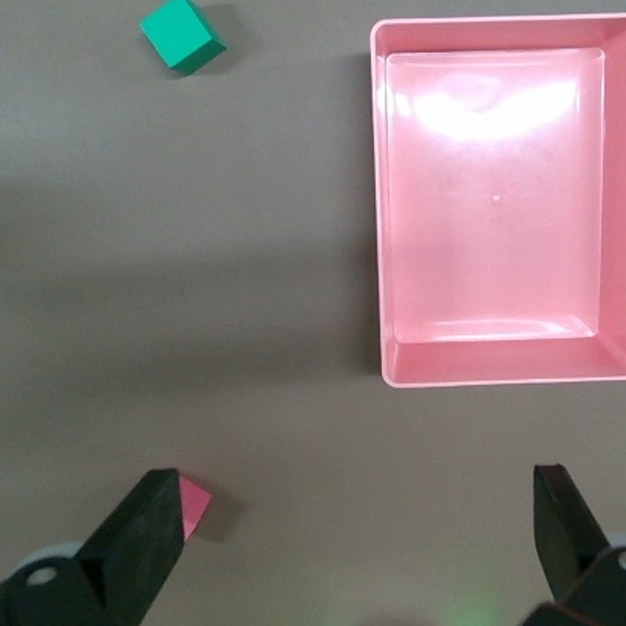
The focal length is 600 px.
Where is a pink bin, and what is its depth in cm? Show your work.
Position in the image: (517, 371)
Endpoints: (513, 17), (522, 381)
Apparent size = √((522 − 513)² + (381 − 17)²) = 364 px
Actual size ≈ 32.8 cm
Distance = focal length × actual size ÷ apparent size = 600 × 32.8 ÷ 364 = 54.1 cm
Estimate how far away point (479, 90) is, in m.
0.598
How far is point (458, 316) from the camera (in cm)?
64.1
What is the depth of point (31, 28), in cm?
58.7
